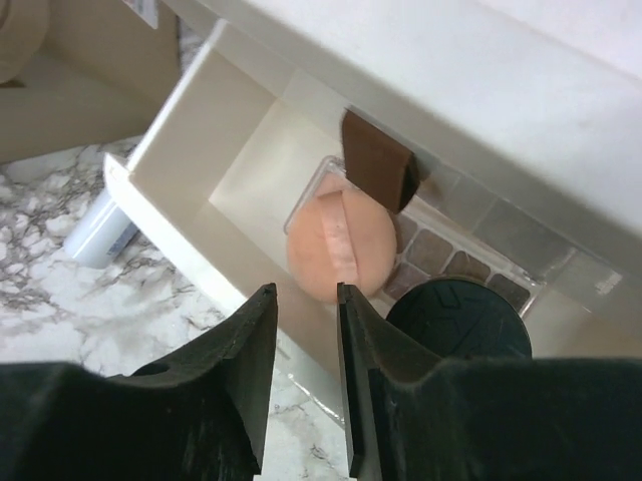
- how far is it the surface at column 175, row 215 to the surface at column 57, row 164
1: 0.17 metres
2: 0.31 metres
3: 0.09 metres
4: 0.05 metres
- 2
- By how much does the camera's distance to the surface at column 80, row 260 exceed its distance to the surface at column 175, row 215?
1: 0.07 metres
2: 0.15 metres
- 2
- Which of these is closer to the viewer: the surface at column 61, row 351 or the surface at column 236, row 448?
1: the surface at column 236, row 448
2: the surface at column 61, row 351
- 1
